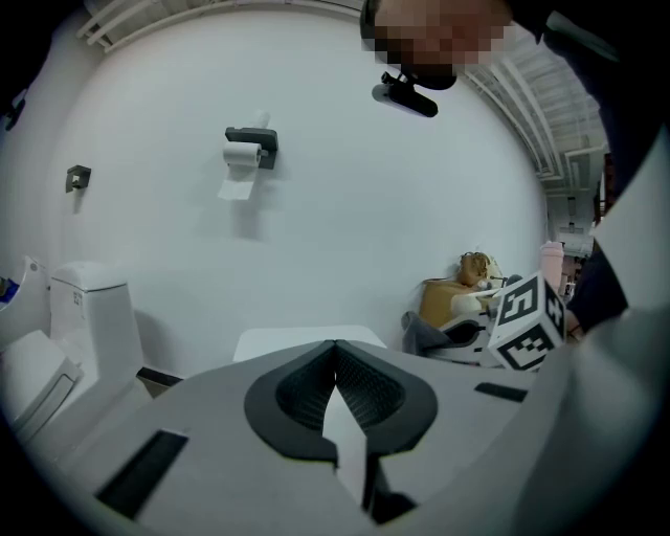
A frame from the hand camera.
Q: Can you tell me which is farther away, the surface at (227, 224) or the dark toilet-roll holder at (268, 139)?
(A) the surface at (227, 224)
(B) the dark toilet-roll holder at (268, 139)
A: A
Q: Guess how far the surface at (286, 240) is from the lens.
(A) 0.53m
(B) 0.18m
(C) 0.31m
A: A
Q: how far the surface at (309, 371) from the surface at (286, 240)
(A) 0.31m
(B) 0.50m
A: B
